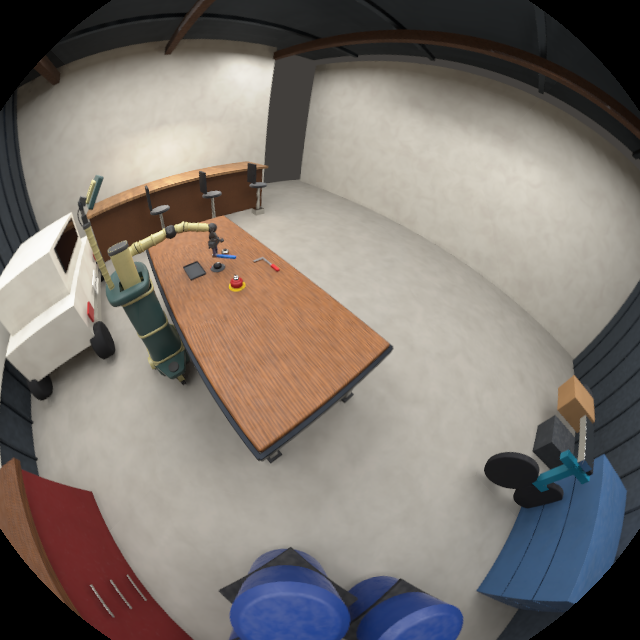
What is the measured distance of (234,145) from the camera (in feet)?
14.229

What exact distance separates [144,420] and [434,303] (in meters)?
3.798

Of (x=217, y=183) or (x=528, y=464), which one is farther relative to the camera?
(x=217, y=183)

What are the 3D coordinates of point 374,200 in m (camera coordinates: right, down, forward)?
(1.419, -3.110, 5.326)

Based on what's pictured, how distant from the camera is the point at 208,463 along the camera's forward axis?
1387mm

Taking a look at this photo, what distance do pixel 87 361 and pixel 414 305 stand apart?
4.250 metres

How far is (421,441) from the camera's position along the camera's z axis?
1730 millimetres

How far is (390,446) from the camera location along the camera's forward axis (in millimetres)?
1688

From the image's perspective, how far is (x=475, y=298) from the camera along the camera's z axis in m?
3.446

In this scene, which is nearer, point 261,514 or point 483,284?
point 261,514

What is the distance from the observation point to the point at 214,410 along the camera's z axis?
1.698m

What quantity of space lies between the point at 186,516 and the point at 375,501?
4.741ft

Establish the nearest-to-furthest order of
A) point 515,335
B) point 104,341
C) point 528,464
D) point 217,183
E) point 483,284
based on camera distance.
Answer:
point 528,464
point 104,341
point 515,335
point 217,183
point 483,284

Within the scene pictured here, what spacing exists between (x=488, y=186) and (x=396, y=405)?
447.8cm

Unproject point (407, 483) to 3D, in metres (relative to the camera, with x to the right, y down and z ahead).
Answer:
(0.718, 1.342, 1.461)

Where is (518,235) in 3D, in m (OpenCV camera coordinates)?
(3.924, -1.670, 3.132)

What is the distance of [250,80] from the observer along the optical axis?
10.420 feet

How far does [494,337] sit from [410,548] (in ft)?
10.017

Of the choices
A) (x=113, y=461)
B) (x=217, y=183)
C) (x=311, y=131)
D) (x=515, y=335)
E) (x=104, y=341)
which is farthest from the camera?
(x=311, y=131)

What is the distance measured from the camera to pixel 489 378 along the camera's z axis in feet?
7.505

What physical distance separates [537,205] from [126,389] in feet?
21.822

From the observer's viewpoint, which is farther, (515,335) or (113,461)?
(515,335)

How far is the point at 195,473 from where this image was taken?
1305mm
